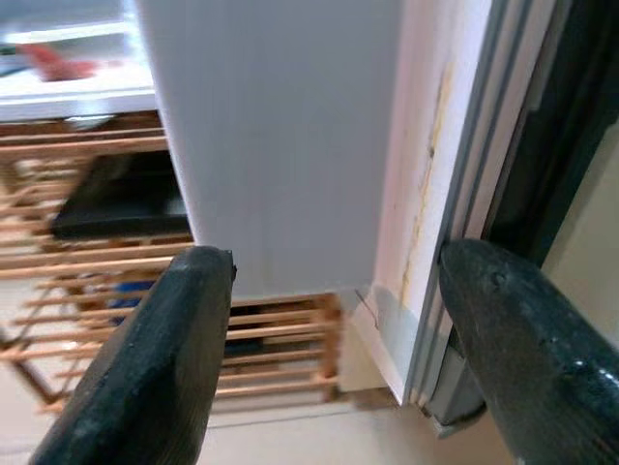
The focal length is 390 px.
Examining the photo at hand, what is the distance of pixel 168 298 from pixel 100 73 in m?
0.553

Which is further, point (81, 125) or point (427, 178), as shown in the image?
point (81, 125)

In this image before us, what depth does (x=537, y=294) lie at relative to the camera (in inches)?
2.69

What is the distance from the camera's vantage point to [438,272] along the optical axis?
0.099 meters

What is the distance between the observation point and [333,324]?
704mm

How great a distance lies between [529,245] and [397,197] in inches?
1.44

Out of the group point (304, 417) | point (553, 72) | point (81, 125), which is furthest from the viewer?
point (304, 417)

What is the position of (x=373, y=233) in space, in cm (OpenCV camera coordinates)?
(2.1, 0.2, 12.8)

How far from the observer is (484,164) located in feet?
0.283

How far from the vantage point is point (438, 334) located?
112mm

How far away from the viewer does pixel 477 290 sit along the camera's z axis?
8.1 centimetres

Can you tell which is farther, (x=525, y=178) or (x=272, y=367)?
(x=272, y=367)

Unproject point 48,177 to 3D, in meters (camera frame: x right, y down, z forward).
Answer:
(-0.528, -0.099, 0.790)

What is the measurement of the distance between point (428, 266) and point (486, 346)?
1.07 inches

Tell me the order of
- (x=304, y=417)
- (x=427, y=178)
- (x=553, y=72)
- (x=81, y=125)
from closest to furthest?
(x=553, y=72), (x=427, y=178), (x=81, y=125), (x=304, y=417)

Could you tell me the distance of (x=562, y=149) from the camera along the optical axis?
82 mm

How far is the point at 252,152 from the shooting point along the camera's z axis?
0.334 feet

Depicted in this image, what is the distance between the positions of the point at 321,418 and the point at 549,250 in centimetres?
84.7

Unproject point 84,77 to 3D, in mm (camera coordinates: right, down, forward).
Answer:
(-293, -194, 508)

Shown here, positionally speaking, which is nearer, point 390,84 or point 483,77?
point 483,77

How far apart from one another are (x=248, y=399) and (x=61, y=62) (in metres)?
0.733

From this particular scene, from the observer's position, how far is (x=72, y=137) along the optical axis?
0.465 m

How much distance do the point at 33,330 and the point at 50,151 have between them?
48.2 centimetres
